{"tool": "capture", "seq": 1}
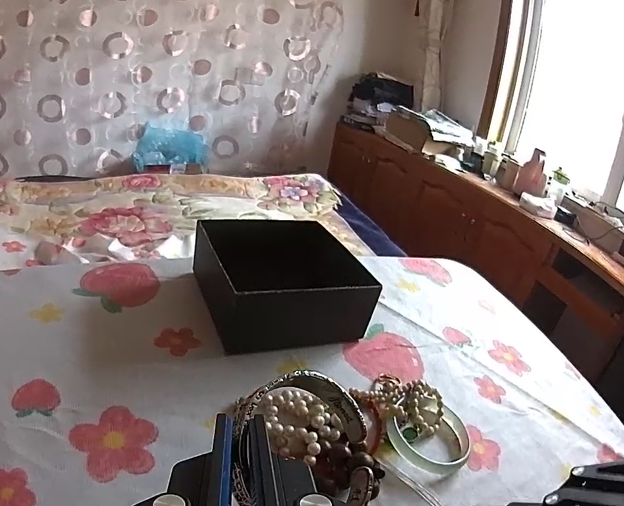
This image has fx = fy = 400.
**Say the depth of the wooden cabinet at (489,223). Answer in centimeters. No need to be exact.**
The camera sees the wooden cabinet at (489,223) at a depth of 149 cm.

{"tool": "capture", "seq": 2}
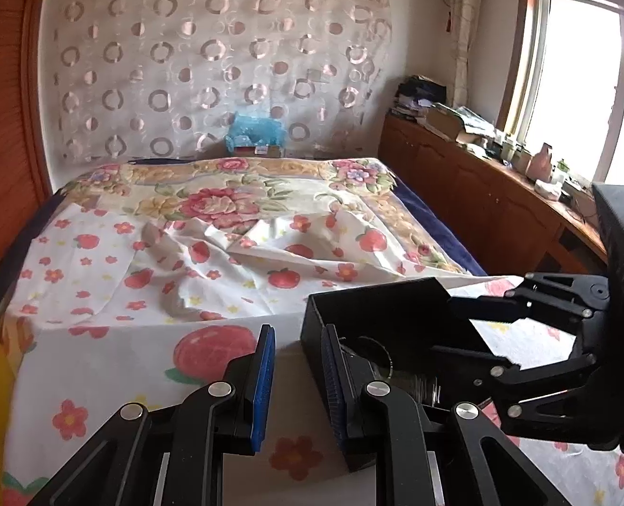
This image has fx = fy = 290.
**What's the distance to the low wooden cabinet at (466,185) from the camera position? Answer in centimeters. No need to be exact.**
The distance from the camera to the low wooden cabinet at (466,185) is 144 cm.

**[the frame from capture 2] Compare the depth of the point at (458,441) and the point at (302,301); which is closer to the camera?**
Of the two, the point at (458,441) and the point at (302,301), the one nearest the camera is the point at (458,441).

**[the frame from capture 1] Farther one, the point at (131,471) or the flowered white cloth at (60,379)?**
From the camera's viewpoint, the farther of the point at (131,471) and the flowered white cloth at (60,379) is the flowered white cloth at (60,379).

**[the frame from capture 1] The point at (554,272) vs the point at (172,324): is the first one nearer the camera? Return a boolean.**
False

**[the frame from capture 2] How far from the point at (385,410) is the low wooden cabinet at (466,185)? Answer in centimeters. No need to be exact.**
The real-world distance between the low wooden cabinet at (466,185) and the point at (385,410) is approximately 166 cm.

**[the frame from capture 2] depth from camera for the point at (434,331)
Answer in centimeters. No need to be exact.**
Seen from the camera, the point at (434,331) lies at a depth of 25 cm.

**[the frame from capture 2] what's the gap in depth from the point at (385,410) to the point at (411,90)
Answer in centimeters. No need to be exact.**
How much farther the point at (411,90) is than the point at (385,410) from the camera: 171 cm.

